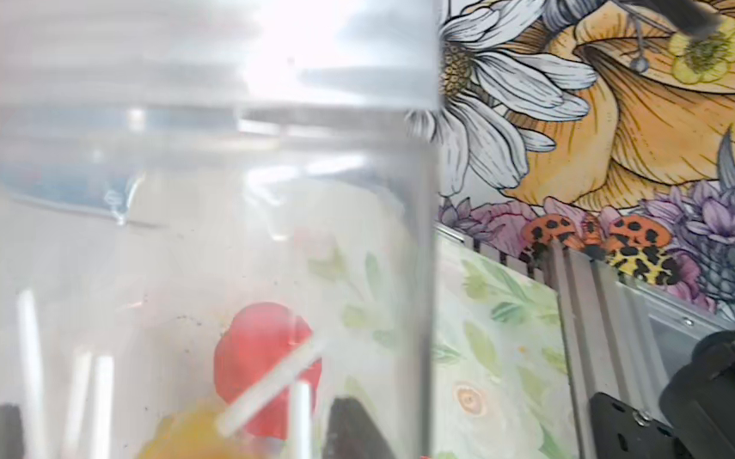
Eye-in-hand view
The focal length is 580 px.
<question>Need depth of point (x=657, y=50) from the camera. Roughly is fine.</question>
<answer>Approx. 68 cm.</answer>
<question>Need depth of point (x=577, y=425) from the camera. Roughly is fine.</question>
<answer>Approx. 60 cm.</answer>
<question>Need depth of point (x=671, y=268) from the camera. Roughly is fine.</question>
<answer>Approx. 80 cm.</answer>
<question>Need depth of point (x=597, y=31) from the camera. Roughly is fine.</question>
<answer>Approx. 67 cm.</answer>
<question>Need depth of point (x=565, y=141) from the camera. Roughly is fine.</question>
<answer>Approx. 74 cm.</answer>
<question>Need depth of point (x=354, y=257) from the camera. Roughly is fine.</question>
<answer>Approx. 6 cm.</answer>
